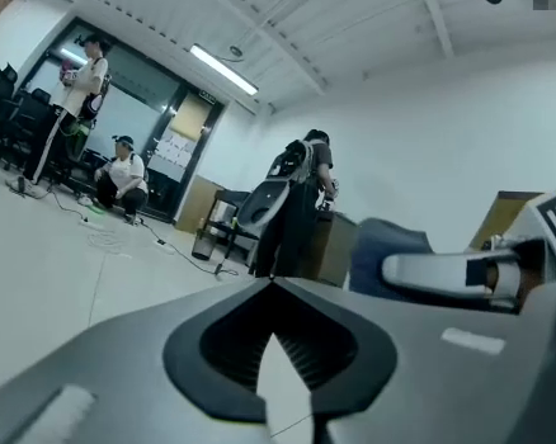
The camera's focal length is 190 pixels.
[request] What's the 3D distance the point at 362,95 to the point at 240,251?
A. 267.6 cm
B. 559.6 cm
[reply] A.
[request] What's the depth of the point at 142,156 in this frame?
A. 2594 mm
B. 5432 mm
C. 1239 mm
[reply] A.
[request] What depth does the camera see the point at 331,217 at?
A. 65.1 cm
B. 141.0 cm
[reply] B.
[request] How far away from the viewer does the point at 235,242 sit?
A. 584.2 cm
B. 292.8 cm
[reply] B.
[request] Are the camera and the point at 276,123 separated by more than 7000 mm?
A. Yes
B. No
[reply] B.
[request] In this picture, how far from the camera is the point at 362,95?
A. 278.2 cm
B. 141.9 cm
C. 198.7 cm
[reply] C.
